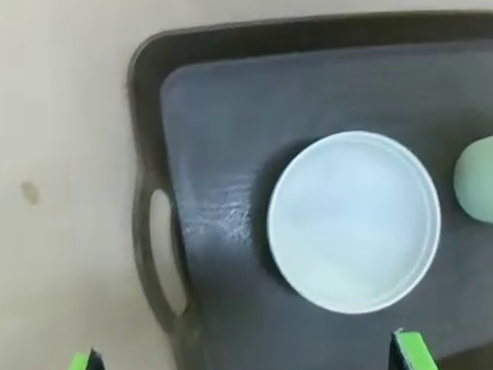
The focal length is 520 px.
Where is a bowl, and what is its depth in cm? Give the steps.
Pixel: (356, 221)
Endpoints: (291, 286), (418, 159)
Size in the image = sqrt((418 - 291)^2 + (286 - 159)^2) = 180 px
Physical size ≈ 11.4 cm
Depth = focal length * physical size / size in the image = 520 * 11.4 / 180 = 32.9 cm
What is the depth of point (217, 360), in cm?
35.1
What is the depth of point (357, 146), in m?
0.33
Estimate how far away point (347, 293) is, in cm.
32.3
